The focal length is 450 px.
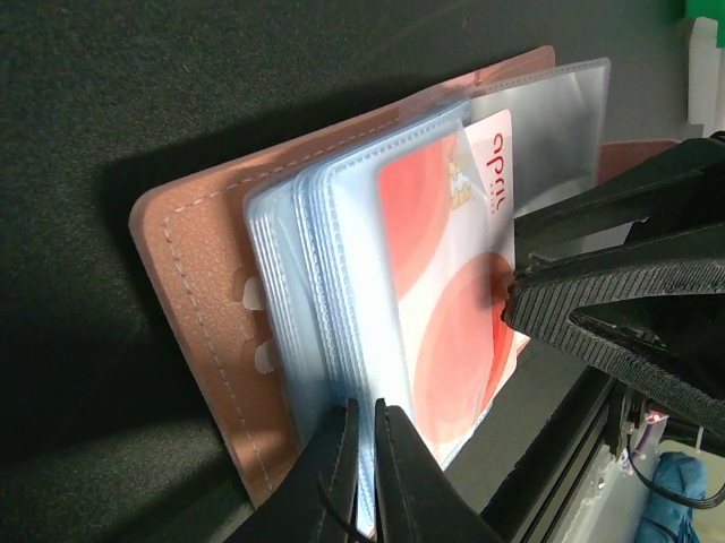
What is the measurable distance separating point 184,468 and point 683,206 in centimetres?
15.1

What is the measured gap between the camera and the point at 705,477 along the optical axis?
0.696 meters

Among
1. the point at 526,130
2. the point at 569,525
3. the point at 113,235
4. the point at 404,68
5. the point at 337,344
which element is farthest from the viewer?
the point at 569,525

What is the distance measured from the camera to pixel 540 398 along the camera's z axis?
22.0 cm

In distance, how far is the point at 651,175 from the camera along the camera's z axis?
0.130 m

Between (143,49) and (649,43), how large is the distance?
1.028 feet

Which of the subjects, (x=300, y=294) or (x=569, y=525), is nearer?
(x=300, y=294)

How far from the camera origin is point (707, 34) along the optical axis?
0.332 metres

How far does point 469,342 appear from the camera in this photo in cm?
12.6

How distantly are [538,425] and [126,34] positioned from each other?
0.760ft

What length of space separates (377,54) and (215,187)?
0.173ft

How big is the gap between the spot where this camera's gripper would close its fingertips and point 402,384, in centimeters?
1.4

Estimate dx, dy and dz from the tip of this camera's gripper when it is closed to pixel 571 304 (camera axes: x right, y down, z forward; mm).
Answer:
(52, -26, 16)

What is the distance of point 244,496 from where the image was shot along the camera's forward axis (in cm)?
8.9

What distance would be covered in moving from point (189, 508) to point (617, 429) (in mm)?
358

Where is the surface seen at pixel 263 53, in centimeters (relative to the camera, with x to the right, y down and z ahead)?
(-1.7, -3.8, 7.7)

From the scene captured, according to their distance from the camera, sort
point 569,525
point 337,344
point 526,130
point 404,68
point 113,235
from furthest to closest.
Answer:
point 569,525 > point 526,130 > point 404,68 > point 337,344 > point 113,235

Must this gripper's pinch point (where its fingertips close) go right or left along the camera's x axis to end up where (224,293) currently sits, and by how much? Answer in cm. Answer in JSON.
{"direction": "left", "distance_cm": 2.3}

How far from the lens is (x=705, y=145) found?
134mm

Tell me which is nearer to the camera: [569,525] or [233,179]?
[233,179]

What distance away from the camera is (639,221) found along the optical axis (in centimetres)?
14.5

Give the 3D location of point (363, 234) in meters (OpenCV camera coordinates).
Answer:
(0.000, -0.007, 0.082)

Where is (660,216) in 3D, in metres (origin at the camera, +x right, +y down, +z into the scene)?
(0.093, -0.018, 0.138)

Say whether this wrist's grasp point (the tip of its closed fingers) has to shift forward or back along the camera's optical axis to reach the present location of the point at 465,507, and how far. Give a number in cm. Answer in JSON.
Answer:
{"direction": "back", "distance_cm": 4.1}

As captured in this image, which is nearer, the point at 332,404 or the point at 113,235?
the point at 113,235

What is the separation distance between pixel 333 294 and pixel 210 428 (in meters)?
0.033

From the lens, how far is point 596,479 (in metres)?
0.329
